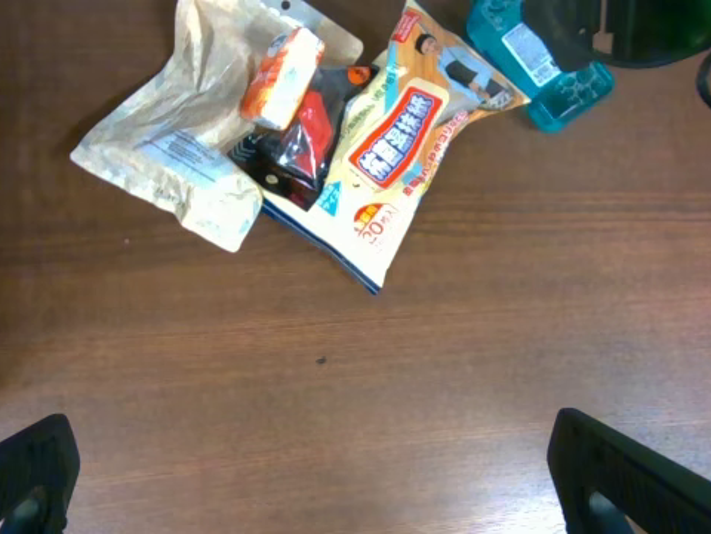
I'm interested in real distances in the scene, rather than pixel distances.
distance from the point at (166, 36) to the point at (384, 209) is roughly twenty-five centimetres
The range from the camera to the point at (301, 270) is forty-one centimetres.
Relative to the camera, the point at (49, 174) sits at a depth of thirty-eight centimetres.
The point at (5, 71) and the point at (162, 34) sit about fourteen centimetres from each other.
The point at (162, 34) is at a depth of forty-two centimetres.
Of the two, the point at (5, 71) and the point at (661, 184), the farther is the point at (661, 184).
